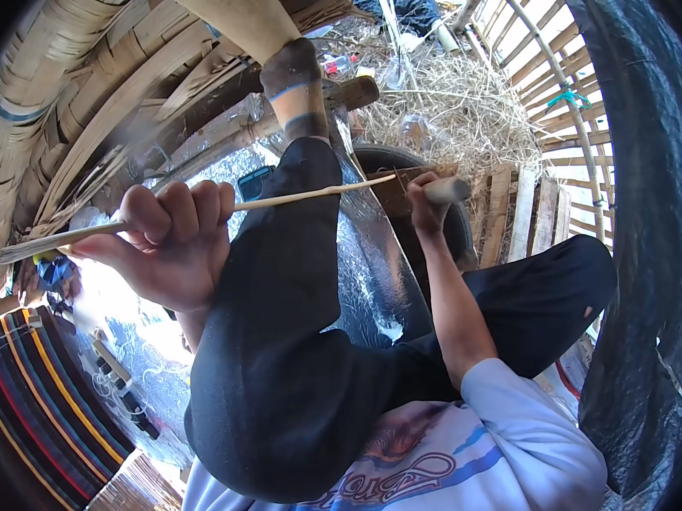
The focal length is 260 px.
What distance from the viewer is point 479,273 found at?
0.544 metres

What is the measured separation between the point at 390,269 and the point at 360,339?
0.164m

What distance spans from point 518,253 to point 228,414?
84.8cm

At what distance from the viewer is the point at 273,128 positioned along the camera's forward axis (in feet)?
1.479

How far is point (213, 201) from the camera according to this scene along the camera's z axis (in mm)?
150

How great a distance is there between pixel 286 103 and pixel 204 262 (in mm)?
292

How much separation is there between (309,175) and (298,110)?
12.8cm

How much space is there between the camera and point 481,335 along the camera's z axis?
0.329m

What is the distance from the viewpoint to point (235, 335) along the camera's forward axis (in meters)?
0.137

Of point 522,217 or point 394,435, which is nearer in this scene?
point 394,435

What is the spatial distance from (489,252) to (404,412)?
0.631 m

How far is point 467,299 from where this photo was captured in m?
0.359

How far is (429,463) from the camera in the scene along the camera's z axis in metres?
0.191

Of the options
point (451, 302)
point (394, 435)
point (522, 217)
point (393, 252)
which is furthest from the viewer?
point (522, 217)

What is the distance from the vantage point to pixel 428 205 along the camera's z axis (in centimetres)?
37.7

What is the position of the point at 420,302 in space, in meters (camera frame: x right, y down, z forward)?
(0.163, 0.097, 0.515)

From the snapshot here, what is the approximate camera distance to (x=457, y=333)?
344mm

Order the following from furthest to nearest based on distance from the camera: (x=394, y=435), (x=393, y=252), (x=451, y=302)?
(x=393, y=252), (x=451, y=302), (x=394, y=435)

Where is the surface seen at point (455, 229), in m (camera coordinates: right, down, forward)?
(0.298, -0.068, 0.635)

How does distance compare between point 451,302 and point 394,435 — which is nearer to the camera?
point 394,435

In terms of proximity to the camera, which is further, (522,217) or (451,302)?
(522,217)

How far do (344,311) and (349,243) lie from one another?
5.56 inches

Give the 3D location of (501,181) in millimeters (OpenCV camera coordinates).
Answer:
(515, -238, 702)
